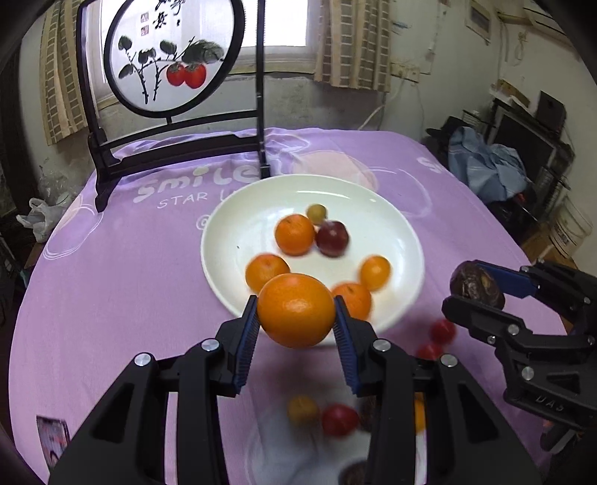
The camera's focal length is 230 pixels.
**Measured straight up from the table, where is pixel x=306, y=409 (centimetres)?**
About 1.9 cm

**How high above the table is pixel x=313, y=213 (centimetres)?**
About 1.7 cm

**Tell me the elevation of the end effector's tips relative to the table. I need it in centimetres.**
About 8.8 cm

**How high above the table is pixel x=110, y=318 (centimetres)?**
About 0.0 cm

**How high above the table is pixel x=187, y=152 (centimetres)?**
About 2.9 cm

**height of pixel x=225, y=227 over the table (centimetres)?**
About 1.5 cm

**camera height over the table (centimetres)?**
About 21.0 cm

